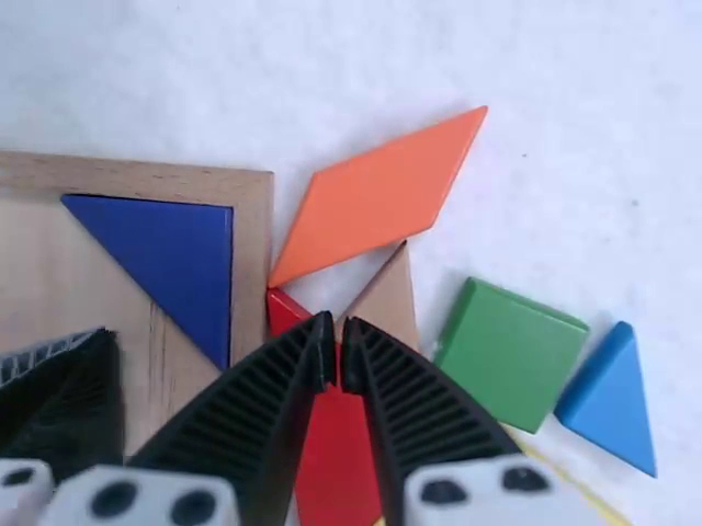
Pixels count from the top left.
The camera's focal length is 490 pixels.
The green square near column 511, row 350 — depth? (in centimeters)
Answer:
13.8
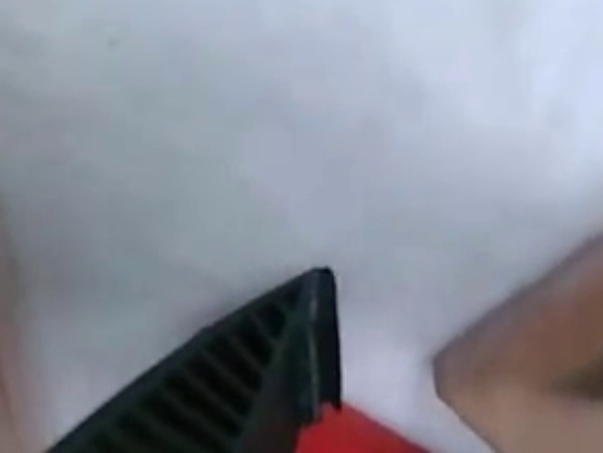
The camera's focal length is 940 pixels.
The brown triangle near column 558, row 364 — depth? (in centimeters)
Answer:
11.2
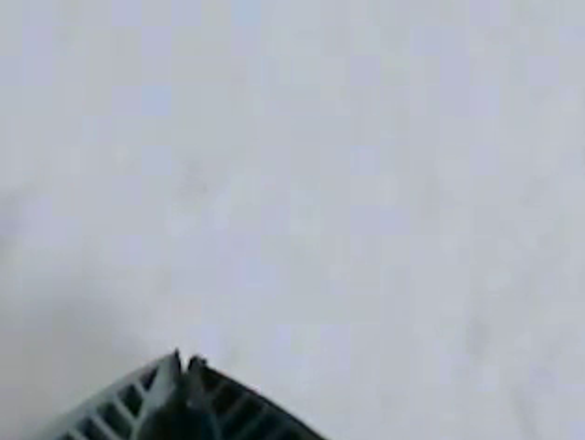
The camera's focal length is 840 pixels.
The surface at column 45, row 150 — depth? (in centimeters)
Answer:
14.4
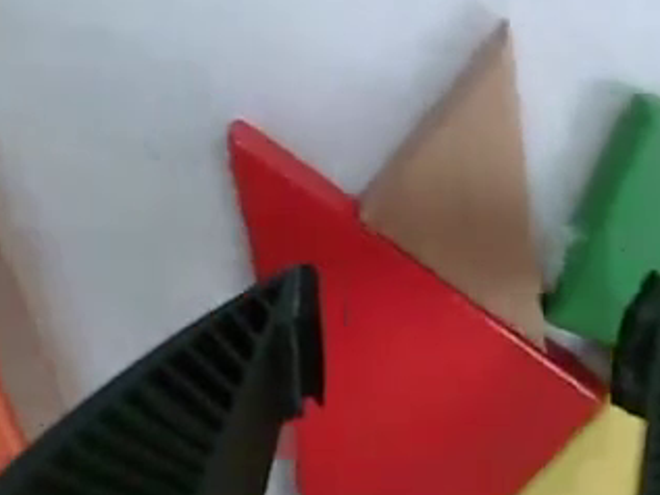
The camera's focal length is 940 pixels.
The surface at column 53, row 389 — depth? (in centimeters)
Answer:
15.5
